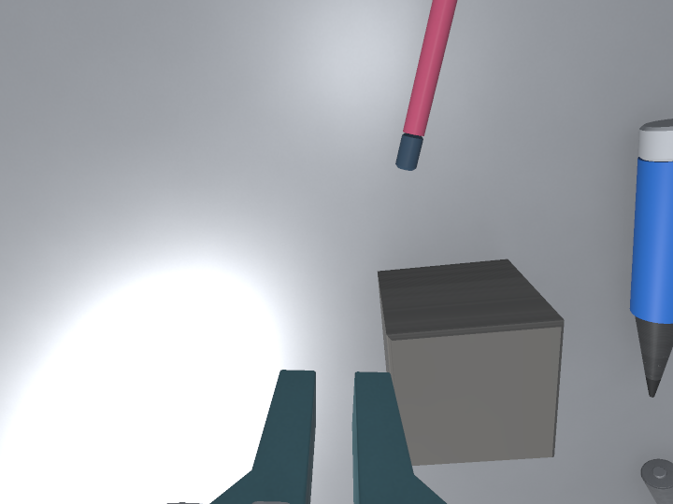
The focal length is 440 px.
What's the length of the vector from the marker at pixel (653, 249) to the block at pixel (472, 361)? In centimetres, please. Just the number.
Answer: 7.6
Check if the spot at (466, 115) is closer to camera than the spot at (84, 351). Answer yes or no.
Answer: yes
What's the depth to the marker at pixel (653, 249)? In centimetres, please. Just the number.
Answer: 14.2
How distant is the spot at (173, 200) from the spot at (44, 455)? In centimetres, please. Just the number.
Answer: 14.2
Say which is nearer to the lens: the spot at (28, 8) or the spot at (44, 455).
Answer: spot at (28, 8)
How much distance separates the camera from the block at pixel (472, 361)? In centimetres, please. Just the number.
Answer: 12.0
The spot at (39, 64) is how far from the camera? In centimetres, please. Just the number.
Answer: 14.2
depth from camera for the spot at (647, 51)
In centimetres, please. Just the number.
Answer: 13.5
